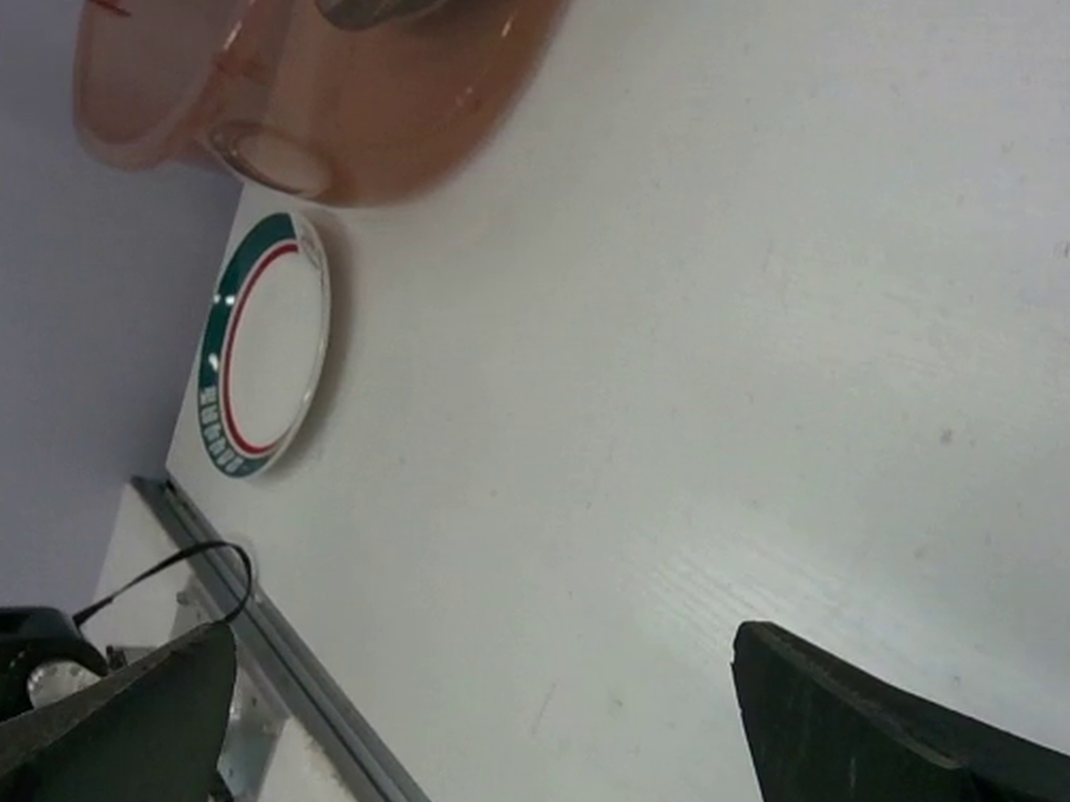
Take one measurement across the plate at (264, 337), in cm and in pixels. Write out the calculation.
Actual span: about 19.6 cm
Edge pixels: (237, 478), (290, 213)
Span in pixels = sqrt((290 - 237)^2 + (478 - 213)^2) = 270 px
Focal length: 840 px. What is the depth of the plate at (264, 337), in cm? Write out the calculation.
Distance from the camera = focal length * actual span / span in pixels = 840 * 19.6 / 270 = 61.0 cm
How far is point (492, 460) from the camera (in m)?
0.436
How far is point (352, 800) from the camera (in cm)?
48.5
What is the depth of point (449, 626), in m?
0.445
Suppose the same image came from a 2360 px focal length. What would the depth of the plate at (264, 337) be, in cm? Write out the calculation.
Distance from the camera = focal length * actual span / span in pixels = 2360 * 19.6 / 270 = 171.3 cm
